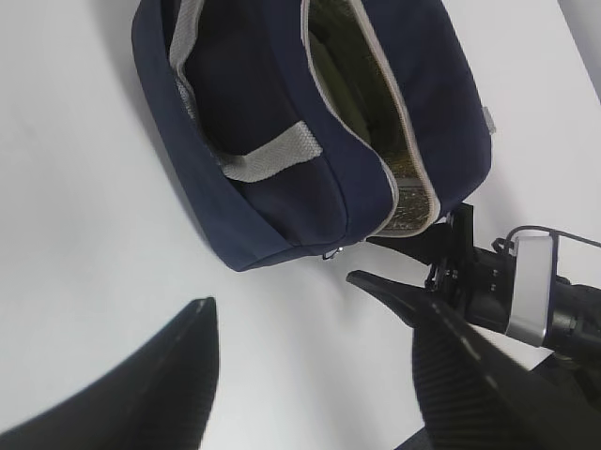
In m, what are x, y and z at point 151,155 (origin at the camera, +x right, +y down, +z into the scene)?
(-0.134, -0.049, 0.418)

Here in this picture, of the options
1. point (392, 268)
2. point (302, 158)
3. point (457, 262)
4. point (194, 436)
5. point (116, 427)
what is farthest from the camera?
point (392, 268)

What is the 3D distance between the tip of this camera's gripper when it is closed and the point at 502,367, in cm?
5.0

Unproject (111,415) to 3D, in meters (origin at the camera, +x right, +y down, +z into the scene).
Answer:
(-0.028, 0.030, 0.069)

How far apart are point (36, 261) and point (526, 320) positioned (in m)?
0.370

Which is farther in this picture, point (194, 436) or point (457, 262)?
point (457, 262)

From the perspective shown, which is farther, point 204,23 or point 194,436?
point 204,23

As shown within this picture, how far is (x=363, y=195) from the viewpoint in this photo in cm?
26.3

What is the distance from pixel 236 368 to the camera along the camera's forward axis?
0.416 m

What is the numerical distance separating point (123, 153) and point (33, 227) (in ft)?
0.306

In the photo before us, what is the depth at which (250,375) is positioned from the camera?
0.420 m

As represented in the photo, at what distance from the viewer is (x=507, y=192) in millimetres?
594

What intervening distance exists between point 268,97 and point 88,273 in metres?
0.228

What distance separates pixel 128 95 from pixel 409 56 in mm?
249

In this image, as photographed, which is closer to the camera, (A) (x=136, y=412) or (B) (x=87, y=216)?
(A) (x=136, y=412)

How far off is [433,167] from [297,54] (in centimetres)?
14.8

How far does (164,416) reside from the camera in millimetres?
80

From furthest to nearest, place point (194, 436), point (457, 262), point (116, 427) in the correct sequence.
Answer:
point (457, 262) > point (194, 436) > point (116, 427)

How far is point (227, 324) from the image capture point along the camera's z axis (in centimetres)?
41.9

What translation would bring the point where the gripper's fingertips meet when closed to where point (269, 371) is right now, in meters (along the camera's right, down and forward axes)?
(-0.031, 0.114, 0.308)

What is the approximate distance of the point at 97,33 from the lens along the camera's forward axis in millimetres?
418

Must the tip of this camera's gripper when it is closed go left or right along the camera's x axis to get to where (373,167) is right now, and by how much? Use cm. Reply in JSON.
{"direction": "right", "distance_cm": 3.9}

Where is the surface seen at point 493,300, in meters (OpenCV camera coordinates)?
(0.143, 0.067, 0.345)

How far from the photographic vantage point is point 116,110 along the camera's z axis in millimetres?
413

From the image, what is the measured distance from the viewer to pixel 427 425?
0.353ft

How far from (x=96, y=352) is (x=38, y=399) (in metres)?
0.050

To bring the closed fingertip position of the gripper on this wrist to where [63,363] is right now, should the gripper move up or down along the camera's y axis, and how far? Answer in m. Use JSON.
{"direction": "down", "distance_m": 0.084}
